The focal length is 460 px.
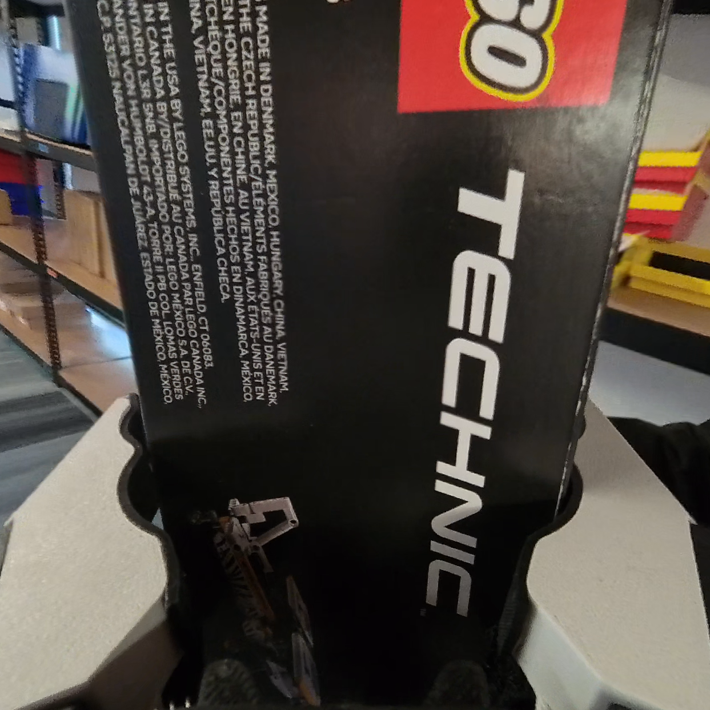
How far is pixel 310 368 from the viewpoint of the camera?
0.272ft

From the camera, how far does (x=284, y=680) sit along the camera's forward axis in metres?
0.102

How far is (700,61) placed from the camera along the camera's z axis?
1.161m

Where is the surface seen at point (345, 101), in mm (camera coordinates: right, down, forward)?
(-1, -35, 73)

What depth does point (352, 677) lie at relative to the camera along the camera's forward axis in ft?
0.330

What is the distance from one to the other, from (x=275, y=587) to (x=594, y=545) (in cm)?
6.6

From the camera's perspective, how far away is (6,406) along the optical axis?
222.4 cm

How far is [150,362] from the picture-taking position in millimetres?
88

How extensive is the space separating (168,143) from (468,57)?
4.6cm

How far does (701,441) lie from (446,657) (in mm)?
270

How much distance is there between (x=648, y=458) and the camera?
0.303 meters

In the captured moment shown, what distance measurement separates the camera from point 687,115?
3.896 ft

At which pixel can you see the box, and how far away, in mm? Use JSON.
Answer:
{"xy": [341, 231], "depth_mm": 77}

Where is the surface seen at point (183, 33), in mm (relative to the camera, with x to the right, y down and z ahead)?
(-25, -44, 74)
